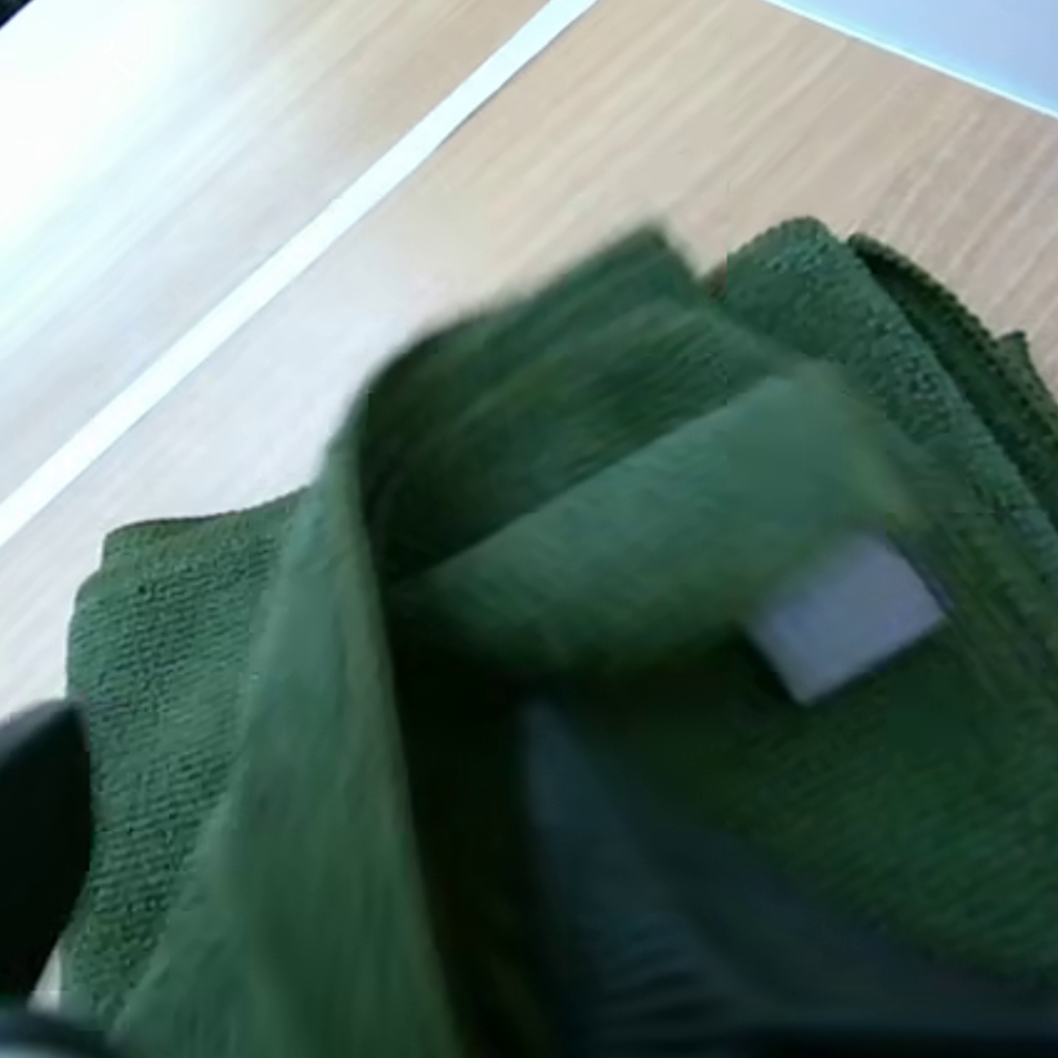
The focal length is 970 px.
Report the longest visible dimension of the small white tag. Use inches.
~0.9 inches
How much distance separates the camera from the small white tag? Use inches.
~5.1 inches
